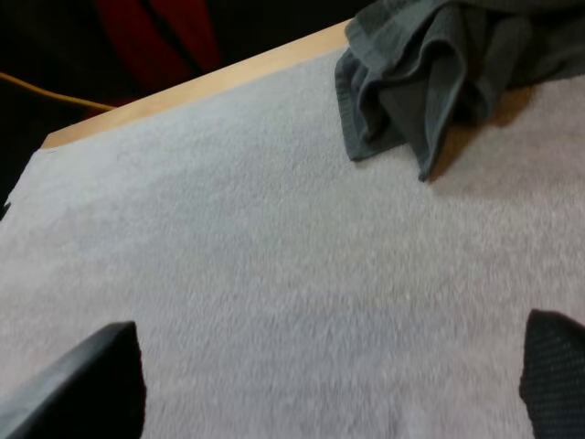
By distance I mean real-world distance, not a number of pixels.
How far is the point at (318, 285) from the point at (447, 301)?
4.4 in.

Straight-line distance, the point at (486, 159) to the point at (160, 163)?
18.0 in.

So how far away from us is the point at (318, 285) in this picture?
18.0 in.

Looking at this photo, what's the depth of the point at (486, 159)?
17.9 in.

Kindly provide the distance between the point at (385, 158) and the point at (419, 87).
3.2 in.

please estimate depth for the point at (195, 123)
31.0 in.

